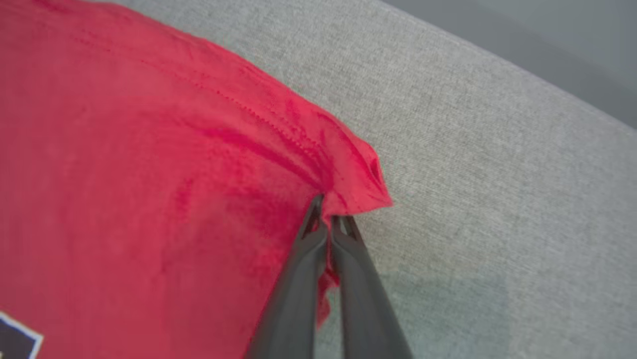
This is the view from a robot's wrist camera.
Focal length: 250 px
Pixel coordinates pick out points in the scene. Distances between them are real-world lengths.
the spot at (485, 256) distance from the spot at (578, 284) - 2.3 in
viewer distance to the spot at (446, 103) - 5.5 in
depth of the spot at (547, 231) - 5.1 in
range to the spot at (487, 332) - 4.6 in
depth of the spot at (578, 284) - 4.9 in
